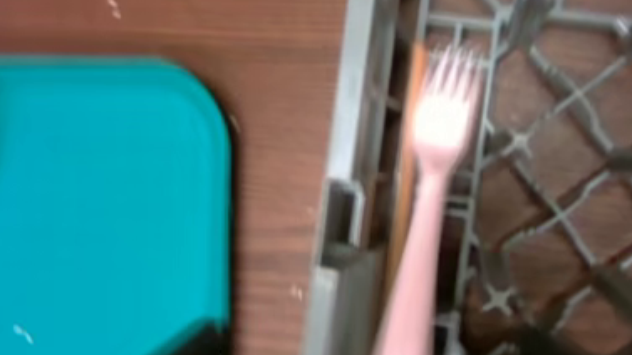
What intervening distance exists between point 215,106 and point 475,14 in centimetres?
14.2

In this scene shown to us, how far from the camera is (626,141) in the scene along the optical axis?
0.241 m

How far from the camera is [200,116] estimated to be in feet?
0.999

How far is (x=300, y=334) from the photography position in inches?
11.59

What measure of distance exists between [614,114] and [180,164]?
0.744 feet

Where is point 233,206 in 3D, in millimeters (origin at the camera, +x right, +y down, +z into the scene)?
(-44, 16, 305)

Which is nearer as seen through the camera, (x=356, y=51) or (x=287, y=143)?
(x=356, y=51)

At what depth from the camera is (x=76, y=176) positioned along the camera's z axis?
330 millimetres

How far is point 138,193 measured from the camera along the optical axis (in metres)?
0.319

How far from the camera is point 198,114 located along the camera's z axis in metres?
0.305

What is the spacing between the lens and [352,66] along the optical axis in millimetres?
182

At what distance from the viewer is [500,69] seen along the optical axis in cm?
25.6

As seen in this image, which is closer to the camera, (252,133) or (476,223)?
(476,223)

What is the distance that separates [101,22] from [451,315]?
25.6cm

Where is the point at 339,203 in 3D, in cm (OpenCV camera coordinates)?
(0.9, 0.9, 19.2)

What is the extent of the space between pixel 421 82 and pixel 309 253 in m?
0.108

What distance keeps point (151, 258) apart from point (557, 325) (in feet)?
0.714

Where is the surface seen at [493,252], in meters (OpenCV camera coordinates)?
(0.087, 0.036, 0.261)

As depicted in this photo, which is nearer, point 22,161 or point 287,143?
point 287,143

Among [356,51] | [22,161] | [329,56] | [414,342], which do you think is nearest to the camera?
[356,51]

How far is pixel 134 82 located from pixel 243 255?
0.377ft

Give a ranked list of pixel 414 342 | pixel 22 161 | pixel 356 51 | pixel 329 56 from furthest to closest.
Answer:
1. pixel 22 161
2. pixel 329 56
3. pixel 414 342
4. pixel 356 51

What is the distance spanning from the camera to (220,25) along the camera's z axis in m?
0.305
